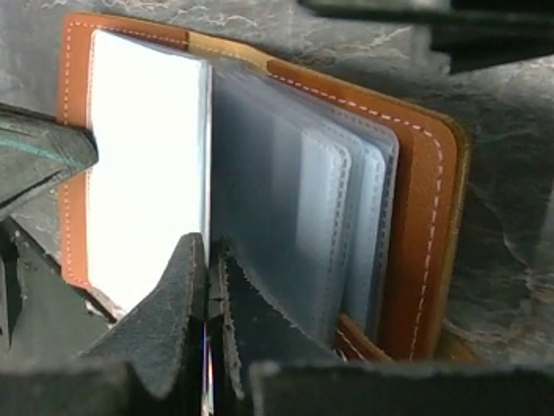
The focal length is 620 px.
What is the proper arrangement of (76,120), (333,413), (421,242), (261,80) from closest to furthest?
(333,413) → (421,242) → (261,80) → (76,120)

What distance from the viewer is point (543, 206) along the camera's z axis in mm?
118

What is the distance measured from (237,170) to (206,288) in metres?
0.05

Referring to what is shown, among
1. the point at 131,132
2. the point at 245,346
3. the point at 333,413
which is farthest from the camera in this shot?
the point at 131,132

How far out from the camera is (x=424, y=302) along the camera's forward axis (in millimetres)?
119

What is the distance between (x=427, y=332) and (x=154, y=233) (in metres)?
0.09

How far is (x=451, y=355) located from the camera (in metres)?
0.13

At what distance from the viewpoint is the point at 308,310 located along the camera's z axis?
0.438 feet

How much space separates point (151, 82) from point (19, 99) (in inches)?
5.30

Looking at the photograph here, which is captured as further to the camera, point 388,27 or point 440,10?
point 388,27

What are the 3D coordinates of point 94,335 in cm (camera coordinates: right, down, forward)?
(-8.1, 5.6, 26.9)

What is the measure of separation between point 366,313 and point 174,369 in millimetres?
60

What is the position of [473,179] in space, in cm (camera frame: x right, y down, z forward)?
(3.9, -0.6, 12.6)

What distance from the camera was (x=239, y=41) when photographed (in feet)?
0.53

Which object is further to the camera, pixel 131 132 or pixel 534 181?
pixel 131 132

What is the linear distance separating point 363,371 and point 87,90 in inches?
7.39

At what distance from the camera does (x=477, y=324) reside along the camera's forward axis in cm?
13.4

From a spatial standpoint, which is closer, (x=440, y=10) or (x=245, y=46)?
(x=440, y=10)

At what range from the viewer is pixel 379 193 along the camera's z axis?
11.6cm

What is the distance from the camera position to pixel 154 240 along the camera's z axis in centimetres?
18.3

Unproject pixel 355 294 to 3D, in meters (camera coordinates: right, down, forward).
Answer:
(0.015, 0.017, 0.127)

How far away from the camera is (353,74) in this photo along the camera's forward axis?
0.14 meters
